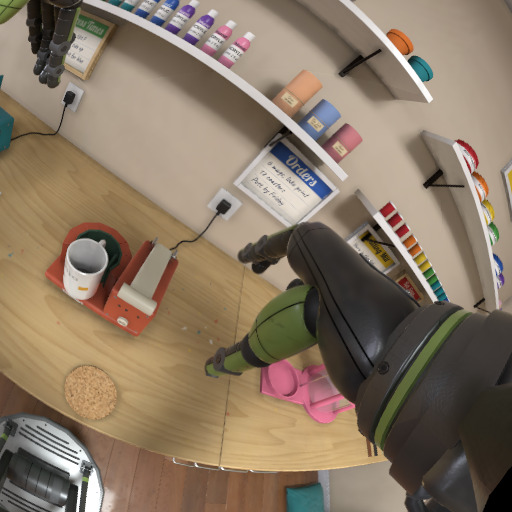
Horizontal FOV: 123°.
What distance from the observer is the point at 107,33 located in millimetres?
373

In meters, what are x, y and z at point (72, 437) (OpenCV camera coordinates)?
(-0.696, 0.688, 0.522)

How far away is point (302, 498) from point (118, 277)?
1.80 metres

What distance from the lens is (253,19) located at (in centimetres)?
40.1

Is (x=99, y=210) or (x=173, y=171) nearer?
(x=99, y=210)

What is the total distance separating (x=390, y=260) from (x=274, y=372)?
59.8 cm

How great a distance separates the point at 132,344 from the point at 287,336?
1.459 feet

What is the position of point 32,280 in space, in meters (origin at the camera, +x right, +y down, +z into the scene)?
(-0.446, 0.049, 0.326)

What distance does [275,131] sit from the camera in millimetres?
598

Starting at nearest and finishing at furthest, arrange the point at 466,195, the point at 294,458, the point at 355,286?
the point at 355,286 → the point at 294,458 → the point at 466,195

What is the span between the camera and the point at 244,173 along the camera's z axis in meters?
0.65

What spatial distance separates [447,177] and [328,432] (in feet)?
3.04

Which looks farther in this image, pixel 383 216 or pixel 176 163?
pixel 176 163

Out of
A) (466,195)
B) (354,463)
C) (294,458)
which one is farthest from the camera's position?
(354,463)

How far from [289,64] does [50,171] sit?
73.0cm

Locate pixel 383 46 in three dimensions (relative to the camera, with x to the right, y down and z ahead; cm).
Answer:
(27.0, -44.4, 31.4)

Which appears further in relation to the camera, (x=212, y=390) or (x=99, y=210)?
(x=99, y=210)

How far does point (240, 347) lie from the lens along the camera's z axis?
5.08 inches

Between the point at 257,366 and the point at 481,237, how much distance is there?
37.26 inches

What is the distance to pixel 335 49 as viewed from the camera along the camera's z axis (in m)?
0.44

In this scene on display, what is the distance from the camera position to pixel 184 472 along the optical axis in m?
0.87

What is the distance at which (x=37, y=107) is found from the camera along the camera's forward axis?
49.5 centimetres

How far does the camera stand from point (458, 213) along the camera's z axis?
2.249 feet
